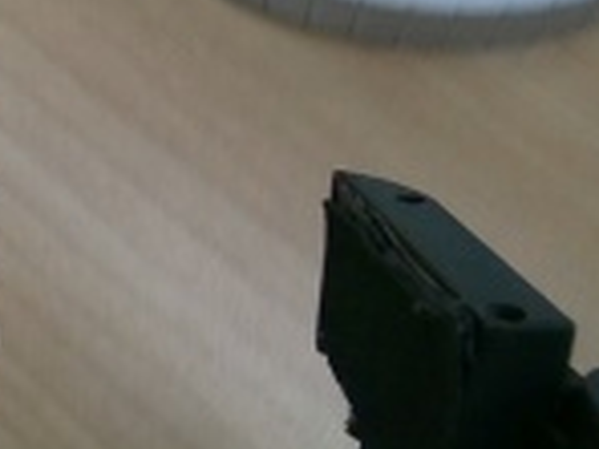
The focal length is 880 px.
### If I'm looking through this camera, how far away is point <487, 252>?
Around 88 millimeters

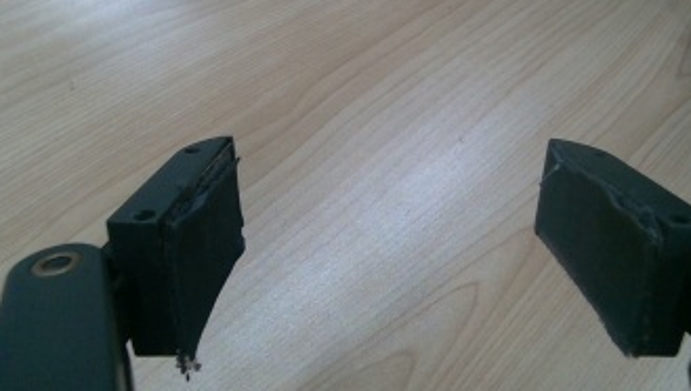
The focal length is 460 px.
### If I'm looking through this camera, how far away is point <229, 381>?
Around 171 millimeters

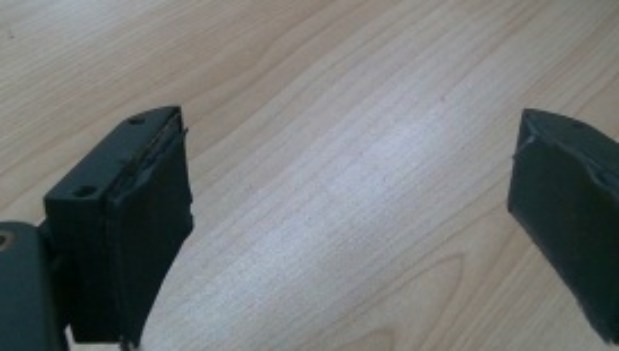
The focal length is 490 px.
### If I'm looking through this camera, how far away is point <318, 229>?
Around 189 millimeters

